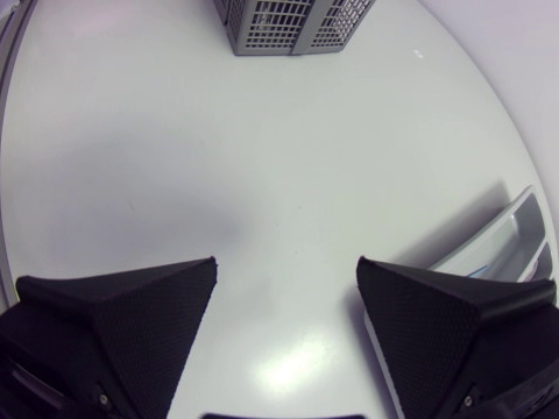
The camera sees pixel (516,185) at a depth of 13.6 inches.
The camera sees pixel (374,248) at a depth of 9.0 inches.
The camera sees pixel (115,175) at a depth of 7.4 inches.
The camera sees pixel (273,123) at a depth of 9.3 inches.
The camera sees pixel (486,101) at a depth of 15.5 inches.
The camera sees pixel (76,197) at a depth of 6.8 inches.
